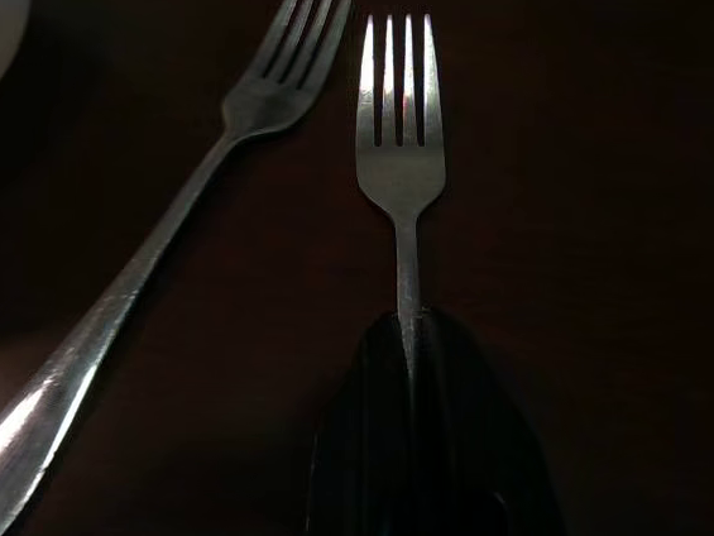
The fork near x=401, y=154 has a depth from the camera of 12 cm.
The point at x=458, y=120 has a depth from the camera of 12 cm.
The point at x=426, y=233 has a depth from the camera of 11 cm.
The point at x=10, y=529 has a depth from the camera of 9 cm.
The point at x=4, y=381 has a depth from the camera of 9 cm.
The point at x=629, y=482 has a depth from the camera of 9 cm.
